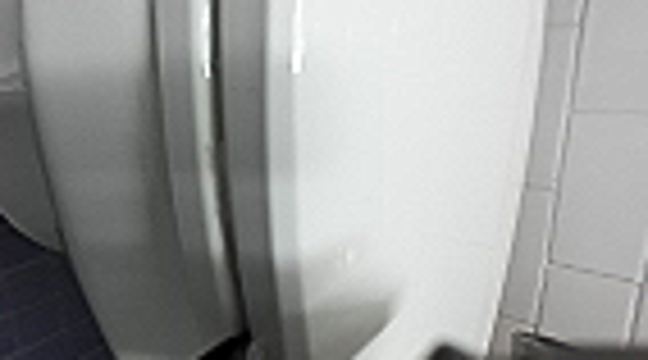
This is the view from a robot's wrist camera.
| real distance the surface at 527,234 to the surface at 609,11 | 219 mm |
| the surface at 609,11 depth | 367 mm |
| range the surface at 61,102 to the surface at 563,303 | 475 mm |
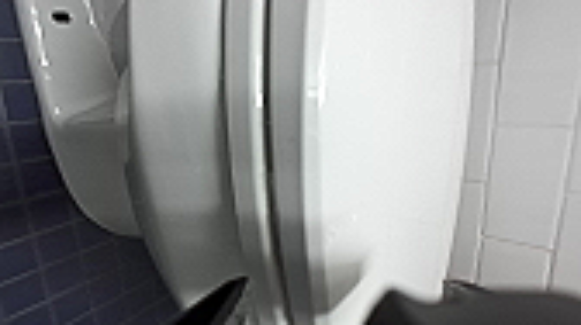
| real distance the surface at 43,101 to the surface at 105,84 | 78 mm |
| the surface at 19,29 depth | 389 mm |
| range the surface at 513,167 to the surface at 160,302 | 614 mm |
